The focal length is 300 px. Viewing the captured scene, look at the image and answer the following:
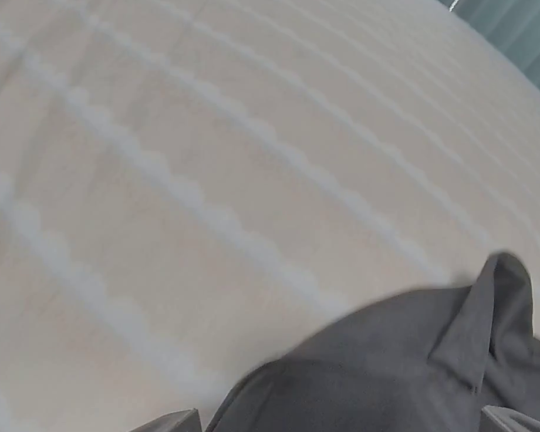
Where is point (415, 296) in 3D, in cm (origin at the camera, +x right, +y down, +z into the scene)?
(9.0, 4.9, 17.1)

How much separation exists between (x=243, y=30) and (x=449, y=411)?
14.78 inches

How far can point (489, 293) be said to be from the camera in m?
0.150

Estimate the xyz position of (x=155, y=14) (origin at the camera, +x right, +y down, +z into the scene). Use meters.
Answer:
(-0.122, -0.203, 0.284)

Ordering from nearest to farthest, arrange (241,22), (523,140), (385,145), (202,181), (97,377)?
(97,377) → (202,181) → (385,145) → (241,22) → (523,140)

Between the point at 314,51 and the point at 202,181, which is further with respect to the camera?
the point at 314,51

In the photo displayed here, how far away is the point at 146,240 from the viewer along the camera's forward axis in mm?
162

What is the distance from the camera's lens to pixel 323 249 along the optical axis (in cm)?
18.4

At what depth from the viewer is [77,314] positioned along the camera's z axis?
0.134 meters

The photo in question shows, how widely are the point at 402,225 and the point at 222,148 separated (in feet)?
0.454

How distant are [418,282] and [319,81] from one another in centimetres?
20.7

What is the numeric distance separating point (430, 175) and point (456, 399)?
192 mm

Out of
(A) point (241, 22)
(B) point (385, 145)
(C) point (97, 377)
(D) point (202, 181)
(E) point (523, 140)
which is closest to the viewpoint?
(C) point (97, 377)

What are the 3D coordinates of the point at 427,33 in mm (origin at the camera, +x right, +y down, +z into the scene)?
(290, -376, 514)

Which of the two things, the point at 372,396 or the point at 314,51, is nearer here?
the point at 372,396

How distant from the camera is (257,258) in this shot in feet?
0.561

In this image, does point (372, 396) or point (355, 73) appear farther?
point (355, 73)

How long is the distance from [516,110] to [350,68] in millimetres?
419

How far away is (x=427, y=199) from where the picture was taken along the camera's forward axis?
23.4 cm

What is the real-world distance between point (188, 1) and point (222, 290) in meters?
0.328

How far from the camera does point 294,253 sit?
17.7cm

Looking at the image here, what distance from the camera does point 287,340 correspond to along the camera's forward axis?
148mm

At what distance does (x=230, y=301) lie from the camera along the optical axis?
0.506ft
